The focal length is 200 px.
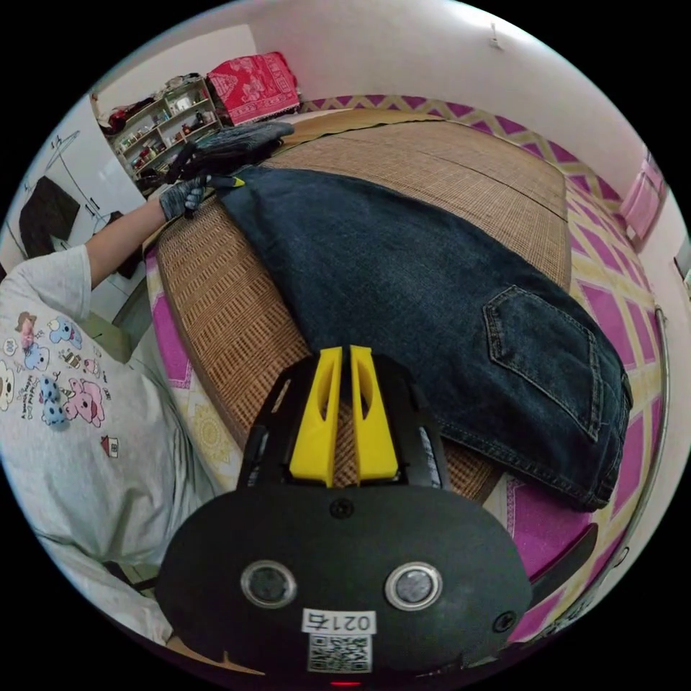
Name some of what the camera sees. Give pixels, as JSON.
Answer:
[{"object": "woven mat", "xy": [446, 165]}]

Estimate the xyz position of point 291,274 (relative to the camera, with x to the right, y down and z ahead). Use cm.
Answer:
(-7.6, -10.1, 25.4)

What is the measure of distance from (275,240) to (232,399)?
0.797 feet

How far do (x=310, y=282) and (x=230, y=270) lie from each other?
0.177 metres

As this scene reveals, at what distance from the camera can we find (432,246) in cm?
25.2

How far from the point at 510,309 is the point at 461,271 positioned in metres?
0.082

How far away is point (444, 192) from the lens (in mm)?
340

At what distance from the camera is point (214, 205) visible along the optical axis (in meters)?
0.439

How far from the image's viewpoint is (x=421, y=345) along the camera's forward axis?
20.2 cm

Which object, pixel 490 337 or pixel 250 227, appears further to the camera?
pixel 250 227

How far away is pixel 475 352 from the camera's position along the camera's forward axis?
0.191 meters

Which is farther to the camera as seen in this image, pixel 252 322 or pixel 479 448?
pixel 252 322

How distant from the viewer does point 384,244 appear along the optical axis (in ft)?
0.849

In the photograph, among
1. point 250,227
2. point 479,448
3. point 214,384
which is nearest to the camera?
point 479,448

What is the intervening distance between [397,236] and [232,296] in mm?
264

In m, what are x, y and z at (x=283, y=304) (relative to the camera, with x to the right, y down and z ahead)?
(-0.088, -0.062, 0.258)

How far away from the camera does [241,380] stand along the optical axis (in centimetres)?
22.7

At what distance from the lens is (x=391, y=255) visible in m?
0.249
